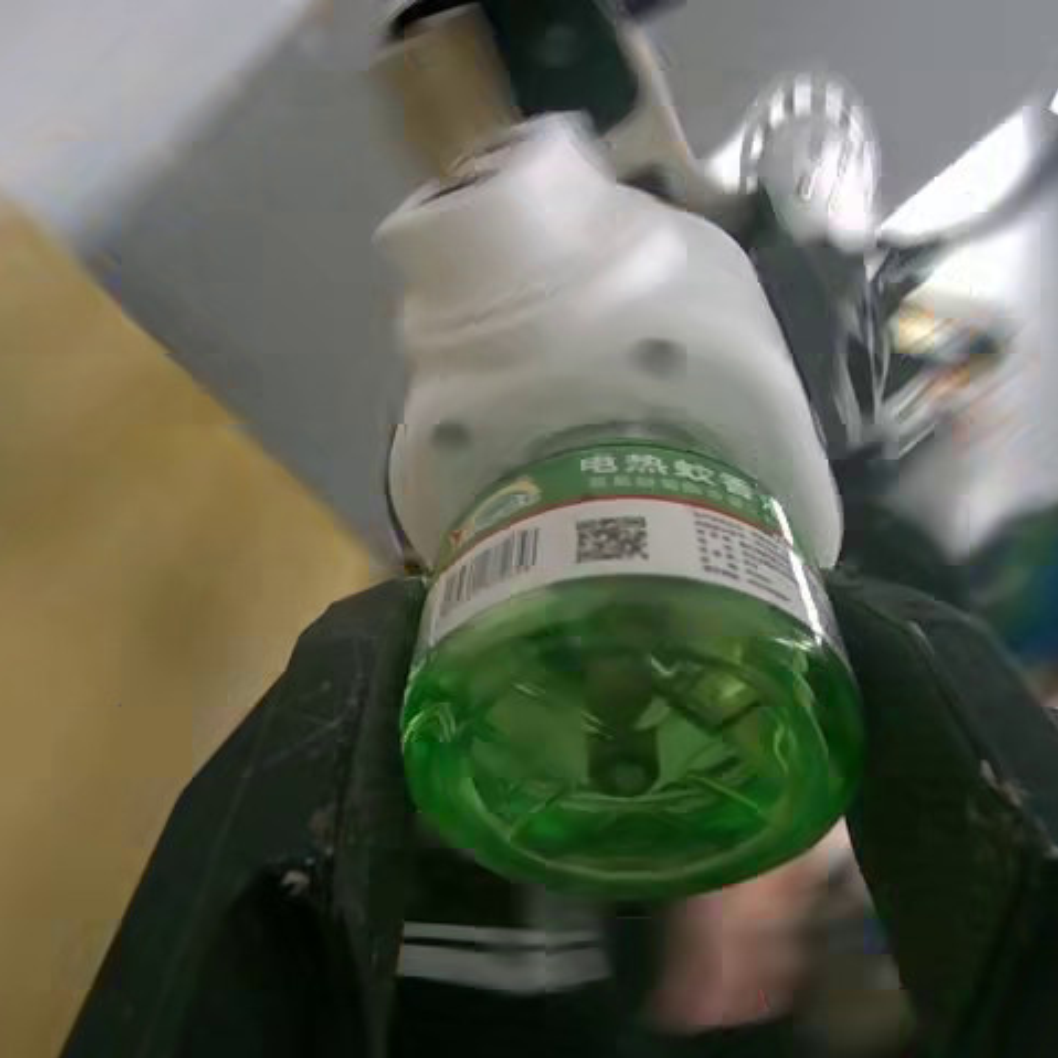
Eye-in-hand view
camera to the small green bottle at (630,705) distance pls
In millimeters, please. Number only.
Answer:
72
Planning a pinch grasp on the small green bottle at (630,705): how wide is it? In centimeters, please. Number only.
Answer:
4
